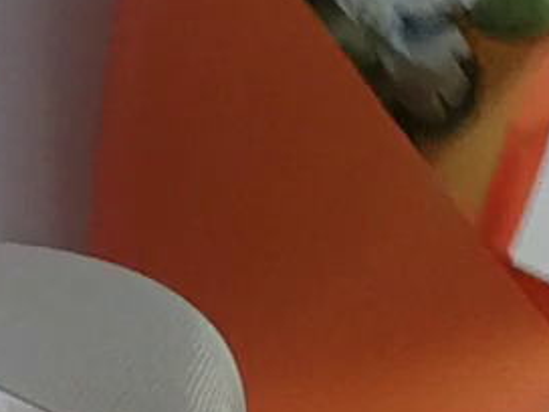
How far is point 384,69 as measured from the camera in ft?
0.639

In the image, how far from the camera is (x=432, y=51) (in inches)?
7.69

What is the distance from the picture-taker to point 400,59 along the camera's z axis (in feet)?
0.638

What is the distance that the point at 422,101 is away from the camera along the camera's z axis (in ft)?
0.652
